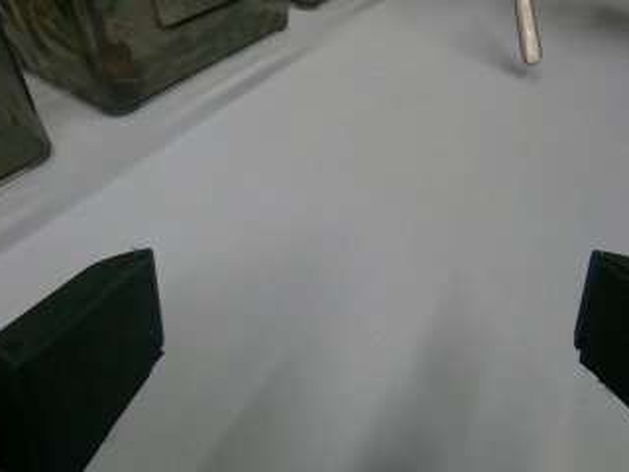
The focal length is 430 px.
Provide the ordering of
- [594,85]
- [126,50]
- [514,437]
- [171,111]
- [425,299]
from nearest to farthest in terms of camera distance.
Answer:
1. [514,437]
2. [425,299]
3. [126,50]
4. [171,111]
5. [594,85]

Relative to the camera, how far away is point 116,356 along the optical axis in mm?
74

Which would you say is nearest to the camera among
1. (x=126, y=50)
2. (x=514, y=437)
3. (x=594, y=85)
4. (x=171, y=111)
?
(x=514, y=437)

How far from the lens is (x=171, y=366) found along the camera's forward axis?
13.3 cm

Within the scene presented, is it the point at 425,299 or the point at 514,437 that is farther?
the point at 425,299

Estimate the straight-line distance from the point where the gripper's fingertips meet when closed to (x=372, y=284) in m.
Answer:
0.05

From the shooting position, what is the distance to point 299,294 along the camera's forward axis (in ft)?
0.51

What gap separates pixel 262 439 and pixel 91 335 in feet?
0.23

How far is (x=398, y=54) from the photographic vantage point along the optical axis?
0.945 ft

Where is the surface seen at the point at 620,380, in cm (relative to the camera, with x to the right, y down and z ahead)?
(5.1, 2.4, 6.9)

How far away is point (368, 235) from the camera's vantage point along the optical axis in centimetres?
17.7

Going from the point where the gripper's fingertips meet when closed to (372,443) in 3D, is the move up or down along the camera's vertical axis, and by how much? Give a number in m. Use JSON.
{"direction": "down", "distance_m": 0.053}

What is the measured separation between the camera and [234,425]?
0.12m

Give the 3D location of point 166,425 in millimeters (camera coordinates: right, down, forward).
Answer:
(-42, 54, 122)

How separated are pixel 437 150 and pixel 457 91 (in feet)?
0.22

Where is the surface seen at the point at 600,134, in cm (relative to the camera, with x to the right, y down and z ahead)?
(17.0, -6.0, 24.5)

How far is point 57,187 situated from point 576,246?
8.78 inches

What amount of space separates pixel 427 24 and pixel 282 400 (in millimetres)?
305

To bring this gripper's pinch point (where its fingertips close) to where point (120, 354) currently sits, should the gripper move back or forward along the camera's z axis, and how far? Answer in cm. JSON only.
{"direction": "back", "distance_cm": 3.8}

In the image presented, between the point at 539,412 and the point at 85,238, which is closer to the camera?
the point at 539,412

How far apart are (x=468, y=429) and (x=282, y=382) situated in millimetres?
59

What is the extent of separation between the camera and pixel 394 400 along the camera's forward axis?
5.20 inches

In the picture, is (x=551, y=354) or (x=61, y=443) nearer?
(x=61, y=443)

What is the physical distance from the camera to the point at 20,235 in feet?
0.53

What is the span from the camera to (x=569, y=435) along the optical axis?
0.422 ft

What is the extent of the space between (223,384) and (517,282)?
11.8 centimetres

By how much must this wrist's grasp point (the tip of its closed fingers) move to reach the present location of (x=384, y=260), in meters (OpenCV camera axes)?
(0.014, 0.002, 0.056)
